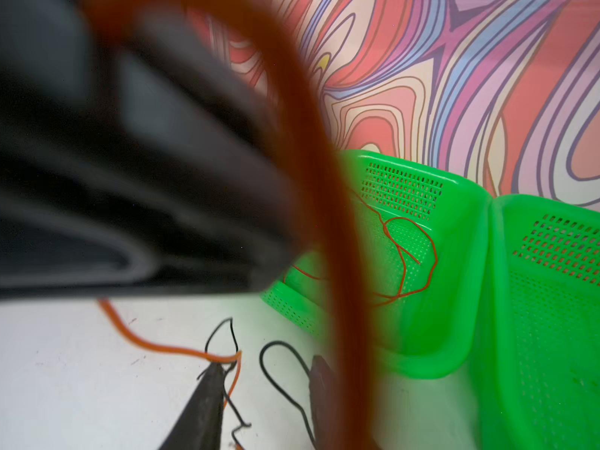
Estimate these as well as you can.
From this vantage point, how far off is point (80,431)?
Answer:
22.2 cm.
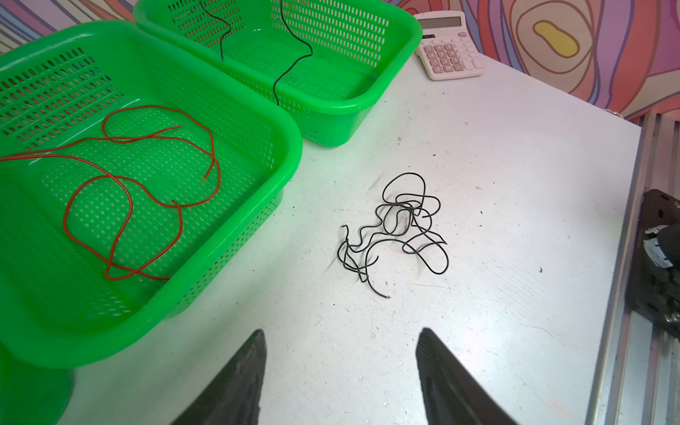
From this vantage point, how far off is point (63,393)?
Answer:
21.0 cm.
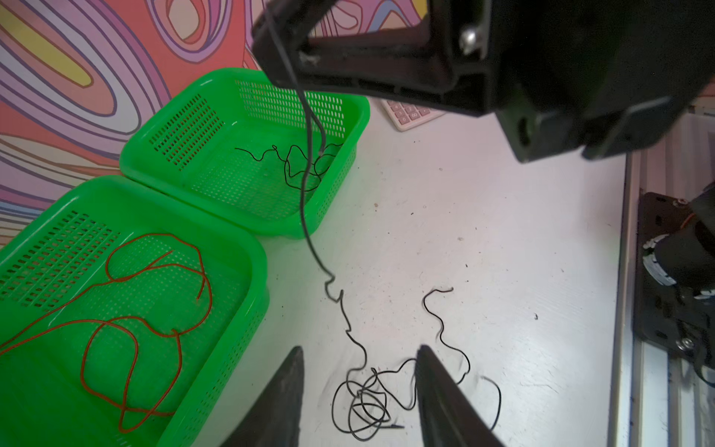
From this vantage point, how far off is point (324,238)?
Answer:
39.0 cm.
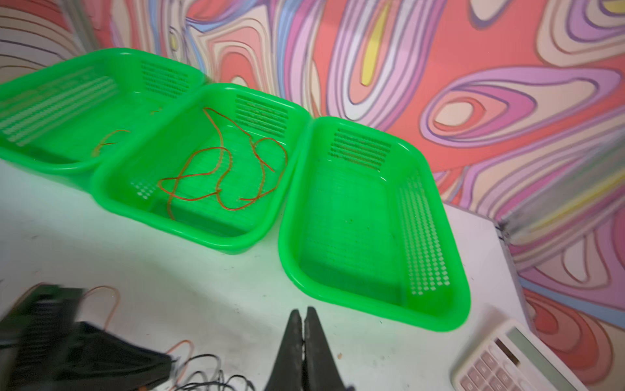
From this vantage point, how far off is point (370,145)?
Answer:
51.0 cm.
